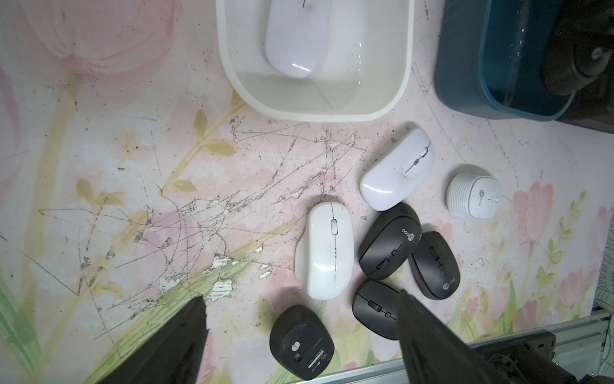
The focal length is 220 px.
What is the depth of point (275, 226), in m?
0.25
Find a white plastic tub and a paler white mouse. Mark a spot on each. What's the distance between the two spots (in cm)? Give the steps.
White plastic tub: at (355, 87), depth ≈ 24.8 cm
Paler white mouse: at (297, 28), depth ≈ 20.1 cm
Gap across the image ≈ 7.2 cm
Depth gap = 24.8 - 20.1 = 4.7 cm
Distance = √(gap across the image² + depth gap²) = √(7.2² + 4.7²) = 8.6 cm
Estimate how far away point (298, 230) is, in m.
0.26
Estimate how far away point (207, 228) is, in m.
0.23
